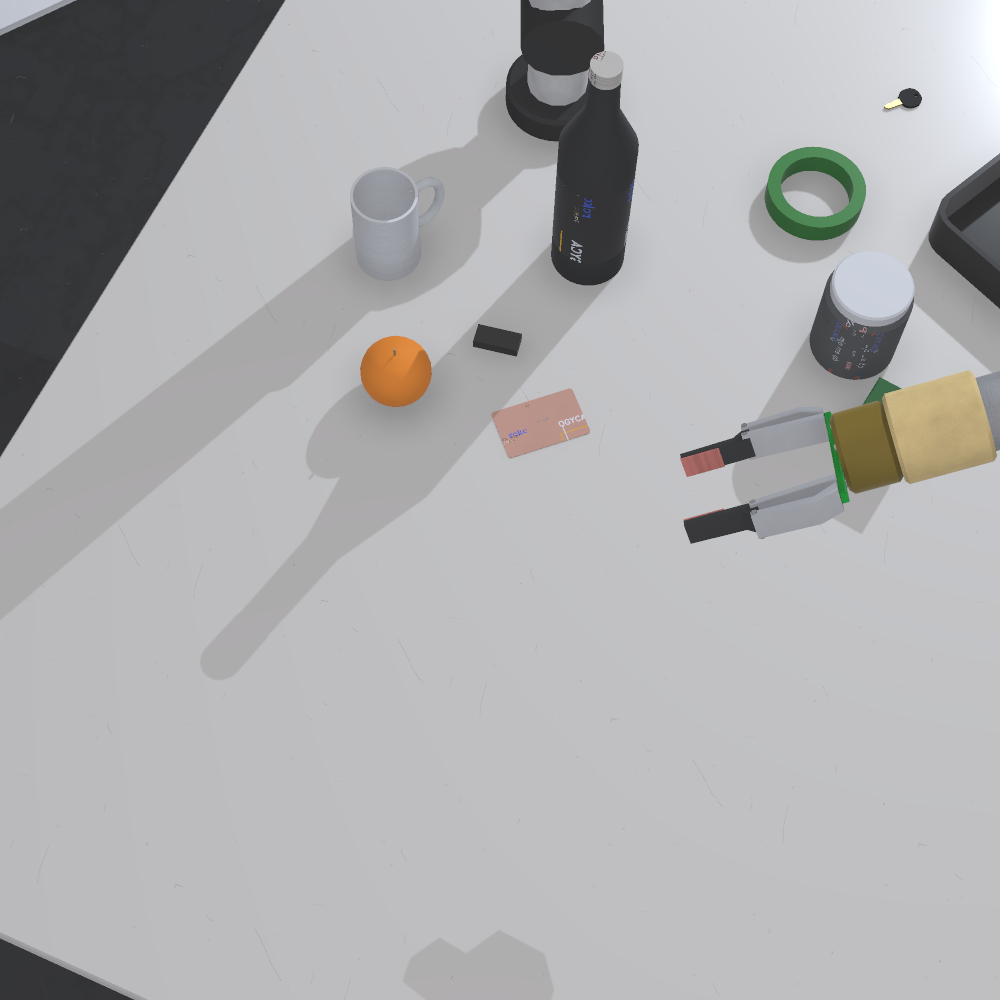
Q1. what is distance of the bottle at (595, 181) to the camera
Round it. Write numbers in words.
A1. one hundred sixty-eight centimetres

Q2. Need depth of the jar at (862, 315) from the camera. Round it. Write numbers in words.
A2. one hundred seventy centimetres

Q3. Estimate the camera's range to the card at (540, 423). Round it. Write numbers in words.
A3. one hundred seventy-seven centimetres

Q4. What distance is the surface at (529, 428) from the camera at? Round it. Write numbers in words.
A4. one hundred seventy-seven centimetres

Q5. The surface at (430, 367) — depth? Round it. Write numbers in words.
A5. one hundred seventy-five centimetres

Q6. Checking: how far is the surface at (818, 313) from my camera right now? Round it. Write numbers in words.
A6. one hundred seventy-six centimetres

Q7. Let me know the depth of the surface at (885, 279). Round it. Write numbers in words.
A7. one hundred seventy-two centimetres

